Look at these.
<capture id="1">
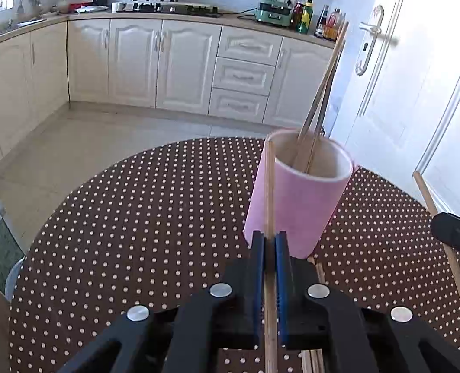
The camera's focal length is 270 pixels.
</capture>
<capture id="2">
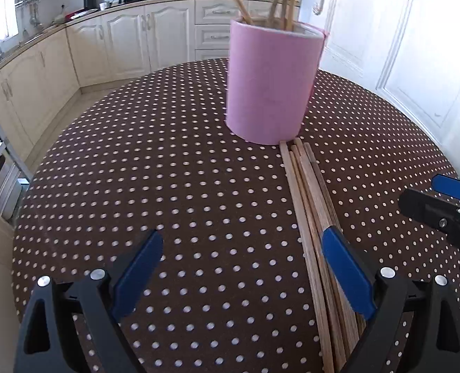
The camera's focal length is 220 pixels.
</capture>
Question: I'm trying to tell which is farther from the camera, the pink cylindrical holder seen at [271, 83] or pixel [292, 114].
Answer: pixel [292, 114]

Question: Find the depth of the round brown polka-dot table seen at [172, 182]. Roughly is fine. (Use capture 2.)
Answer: 17 cm

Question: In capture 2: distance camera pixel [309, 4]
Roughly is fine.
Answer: 101 cm

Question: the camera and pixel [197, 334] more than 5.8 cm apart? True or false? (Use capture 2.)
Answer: true

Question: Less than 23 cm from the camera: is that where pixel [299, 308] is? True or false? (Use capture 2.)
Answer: true

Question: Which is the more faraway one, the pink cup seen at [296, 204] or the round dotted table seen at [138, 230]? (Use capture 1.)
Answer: the round dotted table

